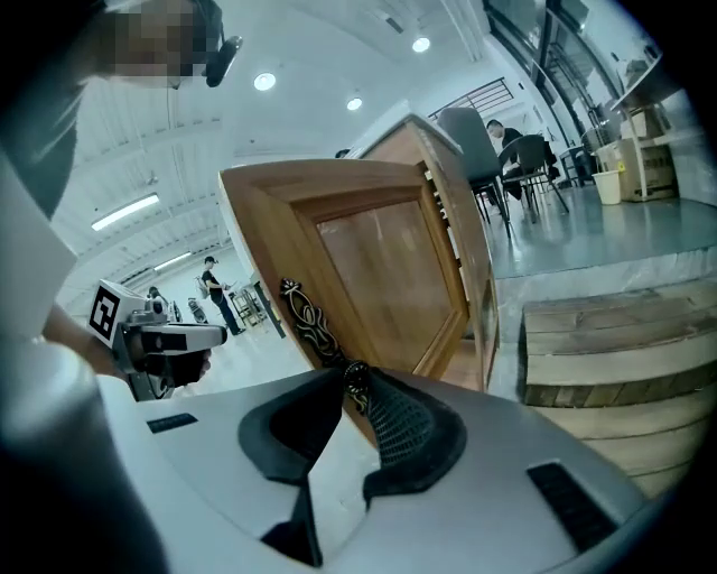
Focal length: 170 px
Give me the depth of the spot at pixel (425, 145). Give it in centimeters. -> About 20.6 cm
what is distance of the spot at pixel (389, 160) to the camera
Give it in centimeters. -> About 25.1 cm
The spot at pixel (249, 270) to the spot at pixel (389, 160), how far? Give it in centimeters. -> About 339.4 cm
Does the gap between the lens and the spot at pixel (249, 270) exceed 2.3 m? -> Yes
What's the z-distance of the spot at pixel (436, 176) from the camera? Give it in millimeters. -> About 214 mm
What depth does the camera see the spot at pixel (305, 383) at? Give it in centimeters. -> About 7.4 cm
